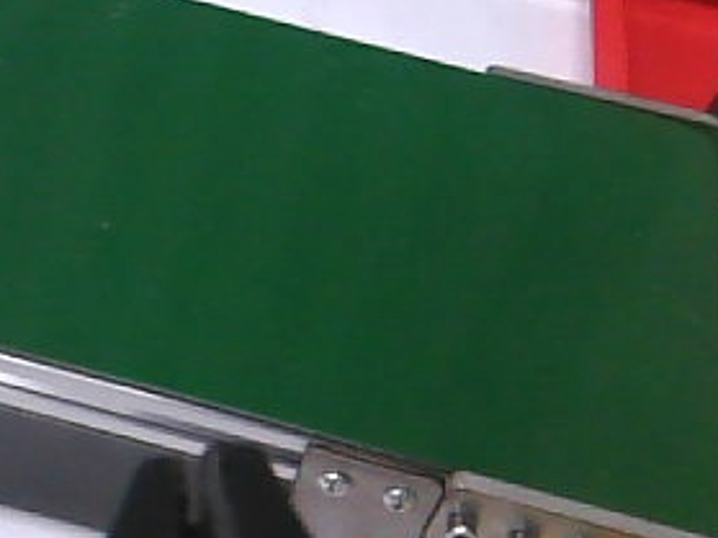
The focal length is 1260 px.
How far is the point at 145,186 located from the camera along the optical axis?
339mm

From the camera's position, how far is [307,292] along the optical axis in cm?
32.9

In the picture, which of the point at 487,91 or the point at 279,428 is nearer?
the point at 279,428

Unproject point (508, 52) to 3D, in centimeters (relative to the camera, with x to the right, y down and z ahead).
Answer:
(6.1, -8.9, 53.1)

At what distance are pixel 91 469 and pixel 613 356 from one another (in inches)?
5.41

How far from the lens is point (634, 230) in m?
0.370

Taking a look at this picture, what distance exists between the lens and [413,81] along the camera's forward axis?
0.391 meters

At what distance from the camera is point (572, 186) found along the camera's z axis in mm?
376

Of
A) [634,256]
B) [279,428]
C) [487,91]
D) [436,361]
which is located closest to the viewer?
[279,428]

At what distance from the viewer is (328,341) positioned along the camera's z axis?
32.1 cm

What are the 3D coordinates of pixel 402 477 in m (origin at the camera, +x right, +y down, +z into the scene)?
(0.010, 0.049, 0.304)

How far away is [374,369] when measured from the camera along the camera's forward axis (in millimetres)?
318

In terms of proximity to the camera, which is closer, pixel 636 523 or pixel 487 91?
pixel 636 523

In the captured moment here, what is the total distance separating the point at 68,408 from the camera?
303mm

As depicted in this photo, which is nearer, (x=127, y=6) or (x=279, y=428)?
(x=279, y=428)

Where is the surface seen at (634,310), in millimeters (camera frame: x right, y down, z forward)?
(72, 11, 351)

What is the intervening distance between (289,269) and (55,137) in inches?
2.98

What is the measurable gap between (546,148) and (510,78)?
3.0 cm

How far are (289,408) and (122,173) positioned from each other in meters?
0.083

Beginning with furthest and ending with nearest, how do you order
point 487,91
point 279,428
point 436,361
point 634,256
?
point 487,91 → point 634,256 → point 436,361 → point 279,428

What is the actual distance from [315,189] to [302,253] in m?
0.024

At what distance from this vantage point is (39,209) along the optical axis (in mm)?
325
